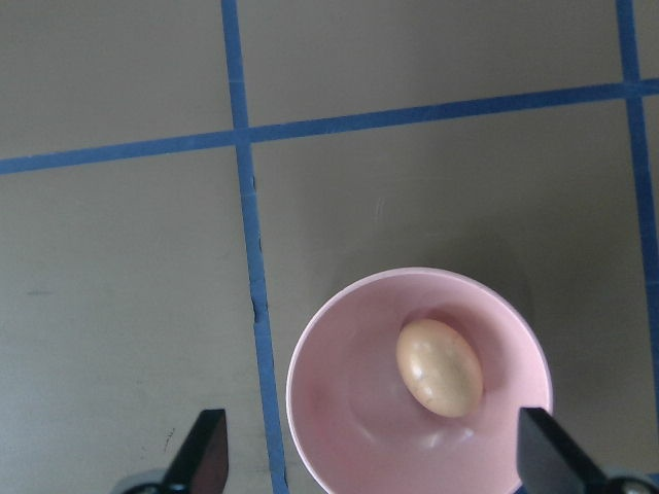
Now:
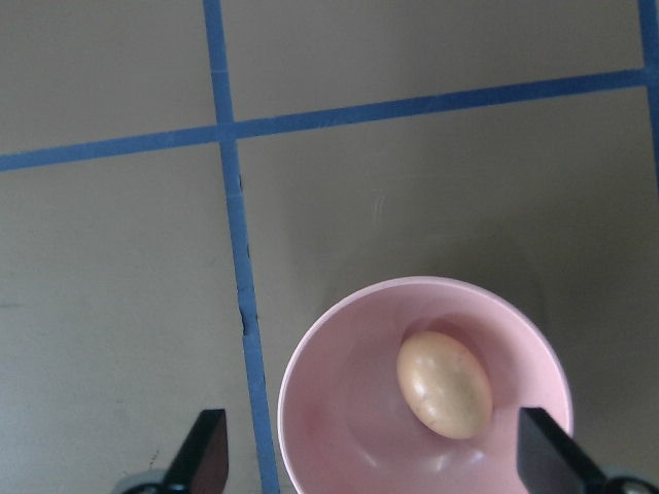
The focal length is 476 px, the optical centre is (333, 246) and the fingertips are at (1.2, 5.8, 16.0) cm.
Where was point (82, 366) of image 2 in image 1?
[106, 350]
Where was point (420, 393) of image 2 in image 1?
[417, 375]
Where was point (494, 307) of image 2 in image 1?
[486, 298]
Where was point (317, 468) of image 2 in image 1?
[322, 445]
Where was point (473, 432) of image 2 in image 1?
[464, 411]
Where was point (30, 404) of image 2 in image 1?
[57, 384]
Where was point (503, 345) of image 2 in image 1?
[492, 333]
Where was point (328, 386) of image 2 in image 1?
[333, 369]
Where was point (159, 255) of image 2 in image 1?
[178, 248]
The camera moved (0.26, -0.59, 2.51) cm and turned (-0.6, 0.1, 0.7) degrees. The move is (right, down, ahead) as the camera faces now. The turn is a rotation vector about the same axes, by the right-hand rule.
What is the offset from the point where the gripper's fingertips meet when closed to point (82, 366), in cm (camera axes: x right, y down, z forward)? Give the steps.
In image 1: (106, 350)
Lens distortion: small
Without the rotation = (106, 350) rotated by (0.6, -0.1, -0.7) degrees = (107, 348)
Shift in x = 107 - 82 = 25 px
Pixels from centre = 107 - 333 = -226 px
Depth = (focal length * move right - pixels from centre * move ahead) / shift = (476 * 0.26 - (-226) * 2.51) / 25 = (123.76 - (-567.26)) / 25 = 691.02 / 25 = 27.6 cm
Right of the camera = (x - centre x) * depth / focal length = (82 - 333) * 27.6 / 476 = -14.6 cm
Down from the camera = (y - centre y) * depth / focal length = (366 - 246) * 27.6 / 476 = 7.0 cm
Offset = (right, down, depth) - fingertips = (-14.6, 7.0, 27.6) - (1.2, 5.8, 16.0) = (-15.8, 1.2, 11.6) cm
Between the fingers? no
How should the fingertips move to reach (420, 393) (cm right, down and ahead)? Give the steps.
In image 1: (417, 375)
Lens distortion: small
Without the rotation = (417, 375) rotated by (0.6, -0.1, -0.7) degrees = (417, 369)
Shift in y = 369 - 393 = -24 px
Pixels from centre = 369 - 246 = 123 px
Depth = (focal length * move down - pixels from centre * move ahead) / shift = (476 * (-0.59) - 123 * 2.51) / (-24) = (-280.84 - 308.73) / (-24) = -589.57 / (-24) = 24.6 cm
Right of the camera = (x - centre x) * depth / focal length = (420 - 333) * 24.6 / 476 = 4.5 cm
Down from the camera = (y - centre y) * depth / focal length = (393 - 246) * 24.6 / 476 = 7.6 cm
Offset = (right, down, depth) - fingertips = (4.5, 7.6, 24.6) - (1.2, 5.8, 16.0) = (3.3, 1.8, 8.6) cm
Between the fingers? no
